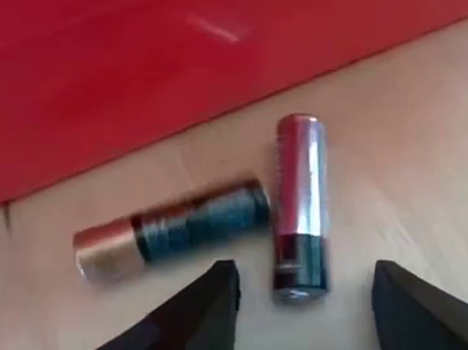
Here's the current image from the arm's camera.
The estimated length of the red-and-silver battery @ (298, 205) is 4.9 centimeters.
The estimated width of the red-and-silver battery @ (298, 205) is 1.3 centimeters.
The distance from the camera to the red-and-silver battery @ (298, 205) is 10.3 centimeters.
